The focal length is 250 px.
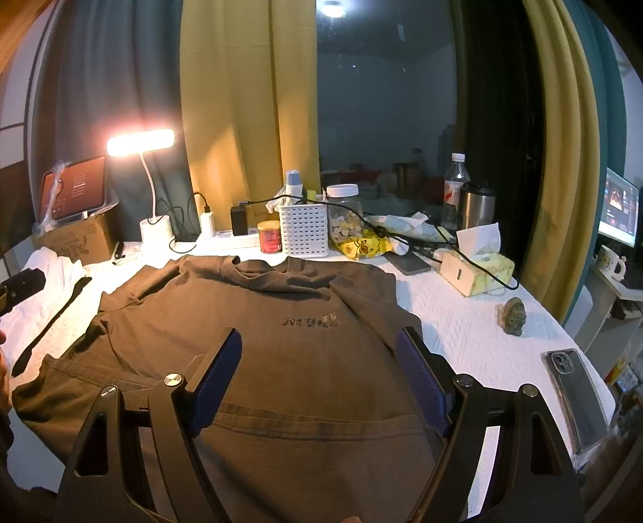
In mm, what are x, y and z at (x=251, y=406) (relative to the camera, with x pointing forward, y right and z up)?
(210, -66, -141)

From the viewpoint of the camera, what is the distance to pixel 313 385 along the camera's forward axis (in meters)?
0.24

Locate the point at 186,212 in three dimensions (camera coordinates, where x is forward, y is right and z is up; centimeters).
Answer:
(58.2, -34.9, 13.4)

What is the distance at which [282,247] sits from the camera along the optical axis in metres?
0.54

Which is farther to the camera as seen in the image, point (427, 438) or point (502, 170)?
point (502, 170)

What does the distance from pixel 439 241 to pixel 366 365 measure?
0.36 meters

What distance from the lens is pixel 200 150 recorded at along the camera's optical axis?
1.612ft

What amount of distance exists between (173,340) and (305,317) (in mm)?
190

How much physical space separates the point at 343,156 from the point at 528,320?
645mm

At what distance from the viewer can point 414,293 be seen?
38.2cm

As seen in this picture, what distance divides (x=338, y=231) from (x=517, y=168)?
722 mm

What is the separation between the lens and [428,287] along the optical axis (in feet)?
1.29

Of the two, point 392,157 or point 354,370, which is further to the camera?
point 392,157

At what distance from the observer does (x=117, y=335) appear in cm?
27.2

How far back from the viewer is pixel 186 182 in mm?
543

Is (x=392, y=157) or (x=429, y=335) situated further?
(x=392, y=157)

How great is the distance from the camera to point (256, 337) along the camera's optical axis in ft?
1.00

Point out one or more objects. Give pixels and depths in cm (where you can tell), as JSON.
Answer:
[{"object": "white basket", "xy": [304, 229], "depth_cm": 48.7}, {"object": "white table cover", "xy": [462, 322], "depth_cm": 30.9}, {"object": "phone", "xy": [576, 402]}, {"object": "printed logo", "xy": [309, 321], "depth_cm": 33.0}, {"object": "brown T-shirt", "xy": [257, 322], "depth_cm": 33.2}]
